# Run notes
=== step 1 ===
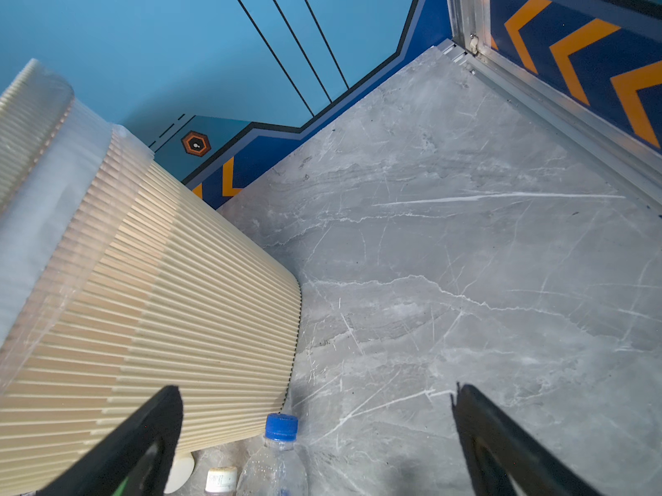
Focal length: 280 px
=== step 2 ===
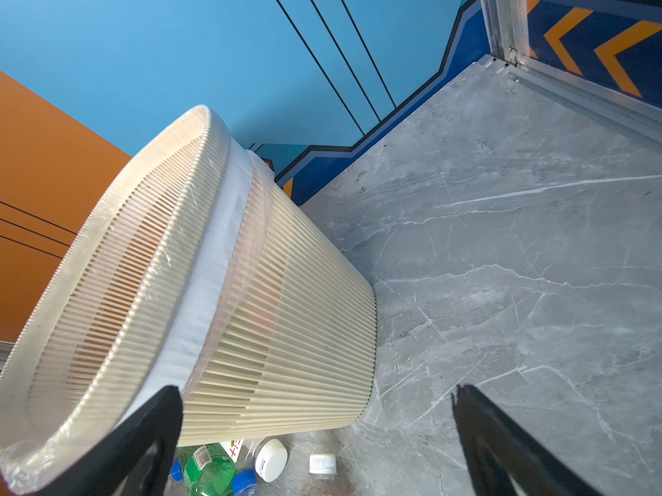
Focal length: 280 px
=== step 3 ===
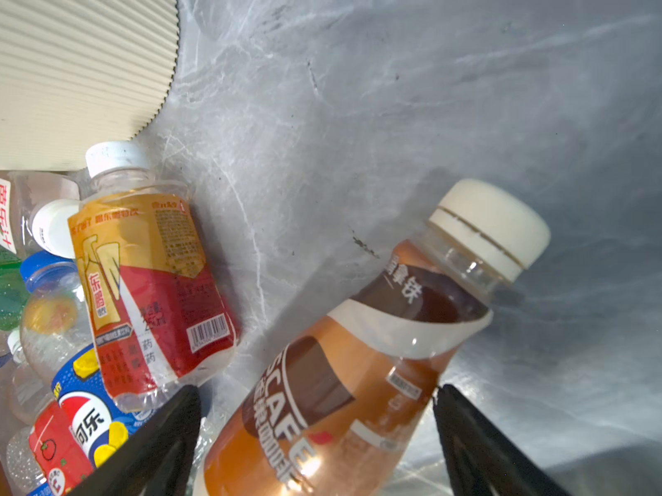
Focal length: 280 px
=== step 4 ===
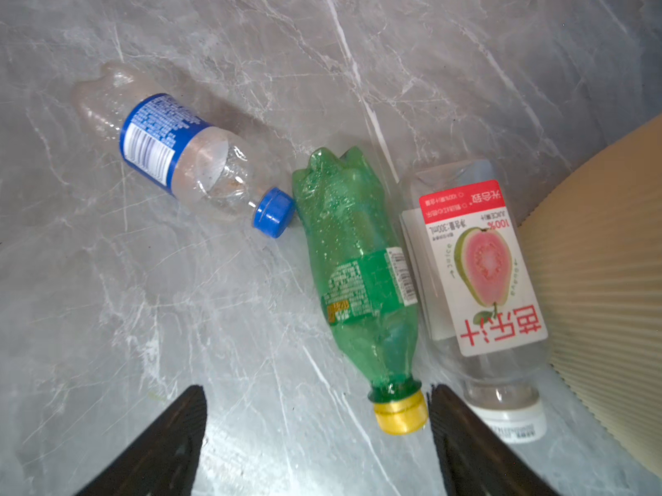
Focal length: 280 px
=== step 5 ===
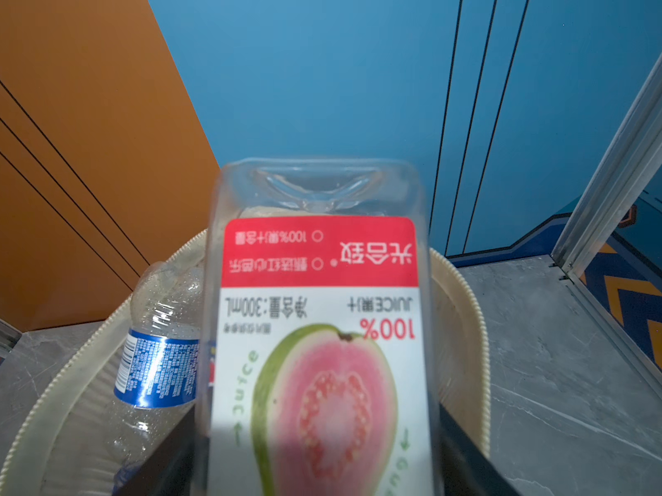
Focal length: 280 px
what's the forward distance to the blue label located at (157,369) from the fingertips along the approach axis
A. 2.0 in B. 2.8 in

B.

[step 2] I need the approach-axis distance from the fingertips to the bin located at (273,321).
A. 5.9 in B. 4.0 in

B.

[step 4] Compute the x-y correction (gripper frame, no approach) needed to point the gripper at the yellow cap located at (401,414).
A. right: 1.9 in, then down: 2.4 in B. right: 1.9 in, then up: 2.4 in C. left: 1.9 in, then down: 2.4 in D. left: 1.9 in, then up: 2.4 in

A.

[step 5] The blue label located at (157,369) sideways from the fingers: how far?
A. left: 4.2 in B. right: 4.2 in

A.

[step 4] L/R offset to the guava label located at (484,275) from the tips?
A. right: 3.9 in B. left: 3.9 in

A.

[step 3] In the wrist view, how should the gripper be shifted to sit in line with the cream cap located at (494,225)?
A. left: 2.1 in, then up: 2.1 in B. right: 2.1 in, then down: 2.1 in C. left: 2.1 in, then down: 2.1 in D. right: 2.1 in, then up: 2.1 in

D.

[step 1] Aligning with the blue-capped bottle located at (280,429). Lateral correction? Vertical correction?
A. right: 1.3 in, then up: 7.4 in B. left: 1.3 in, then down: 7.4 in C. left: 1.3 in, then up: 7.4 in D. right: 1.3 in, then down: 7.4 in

B.

